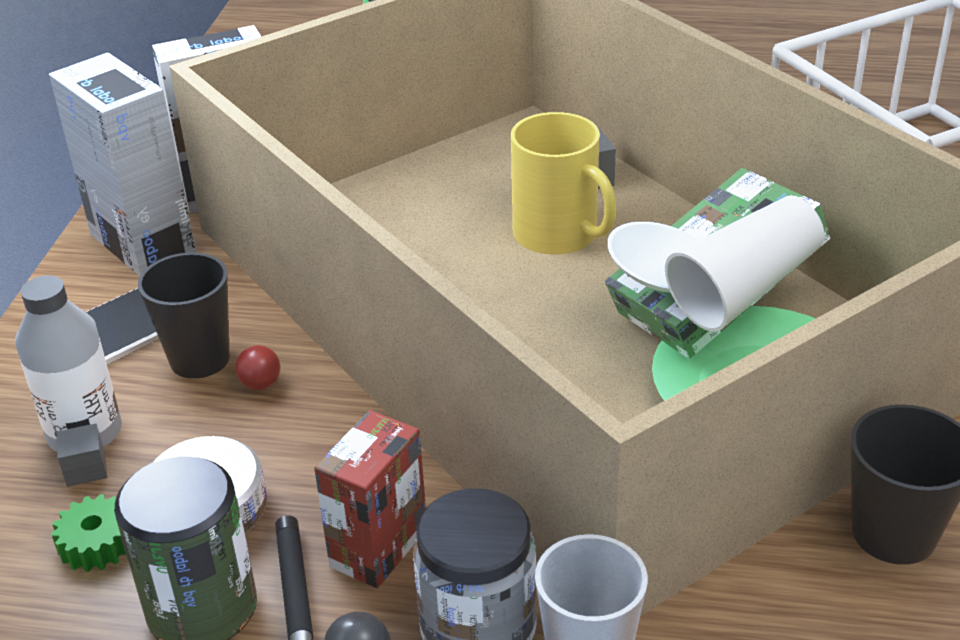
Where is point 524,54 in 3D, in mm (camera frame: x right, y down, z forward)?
(46, -276, 1358)

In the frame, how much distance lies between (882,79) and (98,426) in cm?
91.8

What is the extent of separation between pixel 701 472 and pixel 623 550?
7.7 cm

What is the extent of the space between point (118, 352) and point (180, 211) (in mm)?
156

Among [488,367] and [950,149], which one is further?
[950,149]

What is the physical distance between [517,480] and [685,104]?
1.537 feet

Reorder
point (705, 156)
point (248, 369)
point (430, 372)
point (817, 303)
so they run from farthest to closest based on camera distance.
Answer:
point (705, 156) → point (817, 303) → point (248, 369) → point (430, 372)

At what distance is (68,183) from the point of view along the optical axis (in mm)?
2611

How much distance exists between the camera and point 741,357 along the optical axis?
1.054 metres

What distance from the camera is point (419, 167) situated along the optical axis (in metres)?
1.309

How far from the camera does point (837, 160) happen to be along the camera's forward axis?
3.482ft

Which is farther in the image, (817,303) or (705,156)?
(705,156)

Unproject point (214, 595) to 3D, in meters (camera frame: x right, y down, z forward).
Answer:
(-0.167, 0.173, 0.821)

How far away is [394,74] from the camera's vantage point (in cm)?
127.0

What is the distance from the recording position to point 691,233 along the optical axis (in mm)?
1075

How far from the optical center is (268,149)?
3.338 feet

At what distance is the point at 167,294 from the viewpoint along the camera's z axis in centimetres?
106.7
